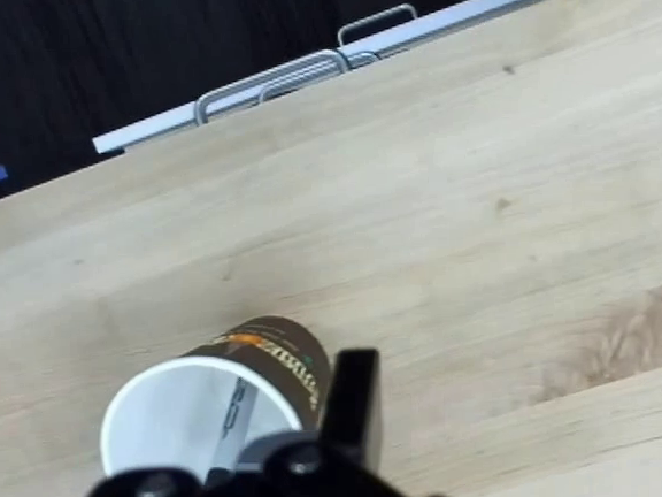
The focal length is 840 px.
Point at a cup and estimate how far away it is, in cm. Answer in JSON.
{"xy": [163, 422], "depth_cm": 39.9}
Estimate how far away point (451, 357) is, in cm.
45.0
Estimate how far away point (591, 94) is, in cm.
41.2
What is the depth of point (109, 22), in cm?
129.3
